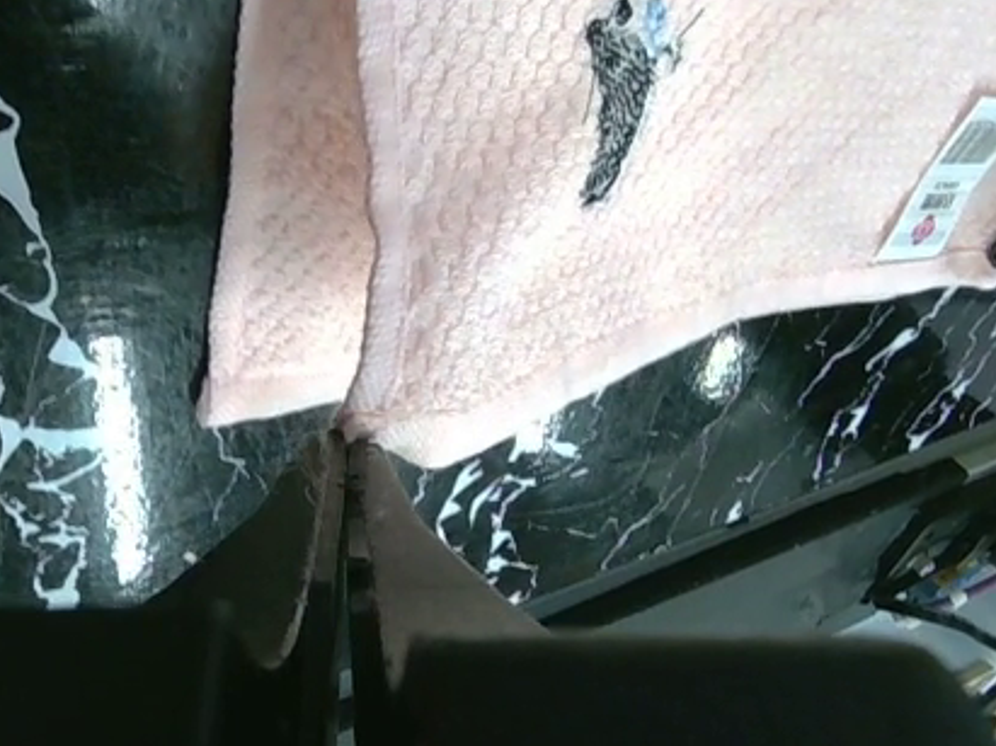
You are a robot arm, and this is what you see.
Compared with the fingertips, the white barcode tag located at <934, 207> sits off to the side by six inches to the right.
Measured against the claw, the pink towel located at <624, 30> lies right.
Seen from the camera, the pink towel located at <624, 30> lies at a depth of seven inches.
